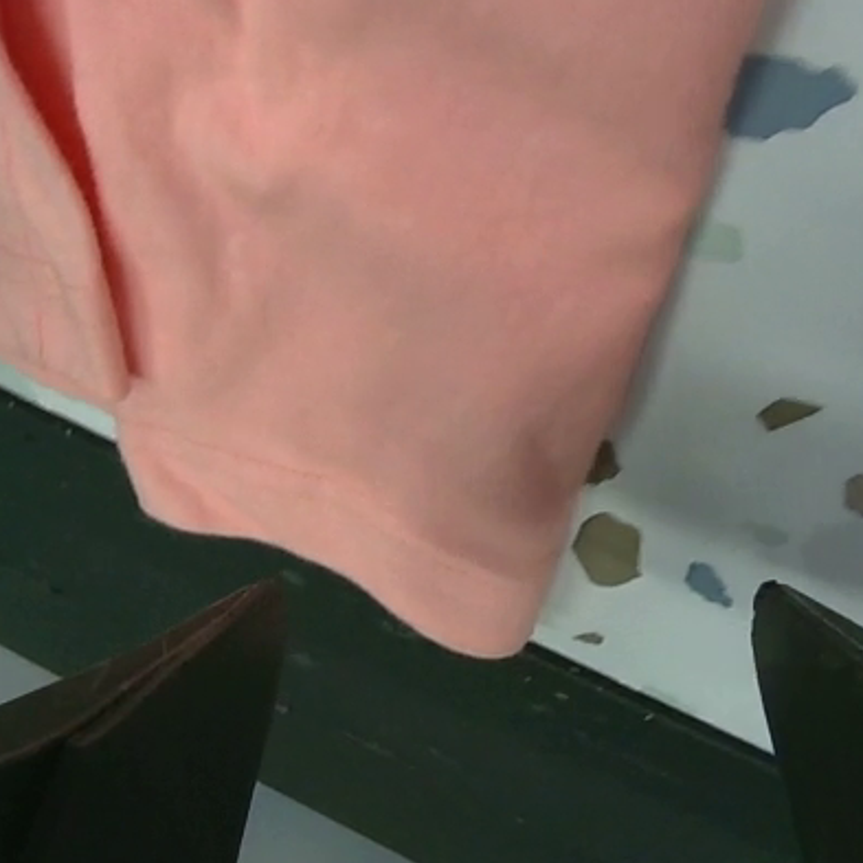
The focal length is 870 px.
### lateral offset of the salmon-pink t-shirt at (343,222) from the gripper fingers in centimeters? Digits only. Use signs: + is left.
2.9

### how far is the salmon-pink t-shirt at (343,222) in front of gripper along the direction its pointing
I need it in centimeters. Digits only.
4.4

